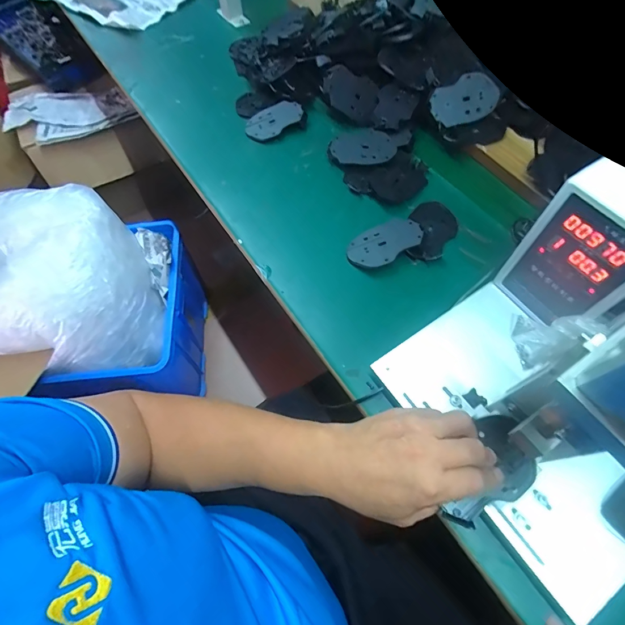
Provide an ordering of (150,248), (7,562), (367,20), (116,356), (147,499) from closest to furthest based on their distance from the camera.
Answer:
1. (7,562)
2. (147,499)
3. (367,20)
4. (116,356)
5. (150,248)

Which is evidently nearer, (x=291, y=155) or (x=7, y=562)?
(x=7, y=562)

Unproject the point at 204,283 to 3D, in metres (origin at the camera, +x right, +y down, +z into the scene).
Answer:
(-0.405, -0.107, 1.372)

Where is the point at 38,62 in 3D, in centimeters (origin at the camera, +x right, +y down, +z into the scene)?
(-115.6, -105.8, 154.6)

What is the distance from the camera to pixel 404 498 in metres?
0.30

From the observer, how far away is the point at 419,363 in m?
0.45

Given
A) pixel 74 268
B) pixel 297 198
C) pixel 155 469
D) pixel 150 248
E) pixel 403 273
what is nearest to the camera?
pixel 155 469

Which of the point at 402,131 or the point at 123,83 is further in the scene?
the point at 123,83

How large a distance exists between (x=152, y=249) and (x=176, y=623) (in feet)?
3.36

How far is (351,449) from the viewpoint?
0.33m

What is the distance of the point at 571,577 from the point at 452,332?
263mm

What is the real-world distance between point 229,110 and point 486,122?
49.0 cm

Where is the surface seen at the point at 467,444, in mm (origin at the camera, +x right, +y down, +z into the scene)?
(132, 113, 313)

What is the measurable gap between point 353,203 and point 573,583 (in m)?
0.54

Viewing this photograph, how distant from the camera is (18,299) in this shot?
2.674ft

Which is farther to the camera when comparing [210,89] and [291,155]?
[210,89]

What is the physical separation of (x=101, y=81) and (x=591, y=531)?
196.0 centimetres

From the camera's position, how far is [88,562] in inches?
7.36

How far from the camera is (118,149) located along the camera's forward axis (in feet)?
4.59

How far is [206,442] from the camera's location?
361 millimetres

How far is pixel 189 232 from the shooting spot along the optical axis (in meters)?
1.68

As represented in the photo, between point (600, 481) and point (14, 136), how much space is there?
71.19 inches

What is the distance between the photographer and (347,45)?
70.6 centimetres
